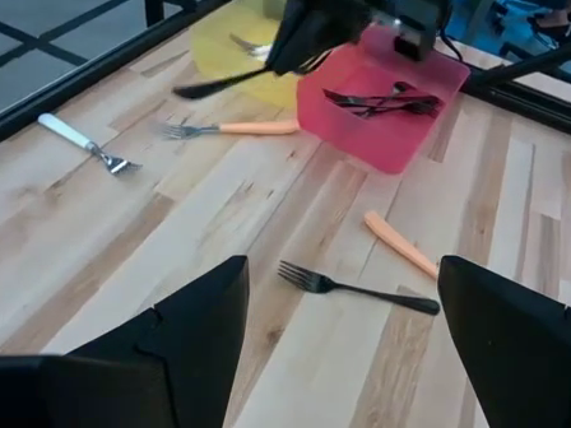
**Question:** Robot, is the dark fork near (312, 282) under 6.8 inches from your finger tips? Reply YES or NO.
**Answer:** NO.

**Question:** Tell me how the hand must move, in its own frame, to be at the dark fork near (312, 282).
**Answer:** Left 0.2 inches / down 6.8 inches / forward 11.2 inches.

